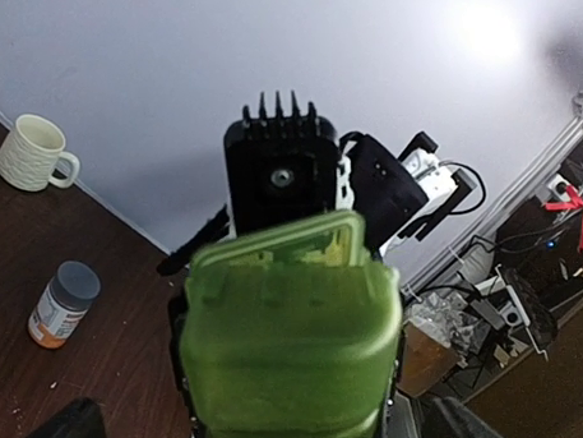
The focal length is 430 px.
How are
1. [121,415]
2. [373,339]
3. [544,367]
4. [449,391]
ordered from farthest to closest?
[449,391] → [544,367] → [121,415] → [373,339]

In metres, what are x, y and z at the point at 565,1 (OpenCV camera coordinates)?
(0.507, -0.385, 0.607)

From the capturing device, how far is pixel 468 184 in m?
0.458

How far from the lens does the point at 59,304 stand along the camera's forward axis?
0.400 metres

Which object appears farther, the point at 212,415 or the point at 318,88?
the point at 318,88

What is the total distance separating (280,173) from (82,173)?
2.423 ft

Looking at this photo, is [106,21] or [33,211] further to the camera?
[106,21]

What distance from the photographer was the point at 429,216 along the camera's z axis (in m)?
0.508

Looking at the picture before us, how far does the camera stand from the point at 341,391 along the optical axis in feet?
0.225

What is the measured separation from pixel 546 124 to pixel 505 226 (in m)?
0.210

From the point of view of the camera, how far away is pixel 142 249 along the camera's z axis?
70.9cm

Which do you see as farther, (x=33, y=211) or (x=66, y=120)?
(x=66, y=120)

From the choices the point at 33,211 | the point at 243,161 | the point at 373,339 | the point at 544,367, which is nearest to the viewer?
the point at 373,339

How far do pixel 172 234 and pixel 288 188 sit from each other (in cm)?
70.2

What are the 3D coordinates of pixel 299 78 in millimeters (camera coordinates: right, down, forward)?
(14, -231, 684)

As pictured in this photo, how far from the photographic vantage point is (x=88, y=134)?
723 mm

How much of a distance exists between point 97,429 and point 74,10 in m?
0.765

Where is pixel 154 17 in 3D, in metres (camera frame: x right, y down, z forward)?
(-0.226, -0.338, 0.640)

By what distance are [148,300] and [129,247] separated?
11.0 centimetres

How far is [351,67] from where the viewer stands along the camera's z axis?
0.675m

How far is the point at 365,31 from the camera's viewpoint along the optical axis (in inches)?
25.62

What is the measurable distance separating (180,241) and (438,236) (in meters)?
0.501

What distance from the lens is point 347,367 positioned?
0.215ft
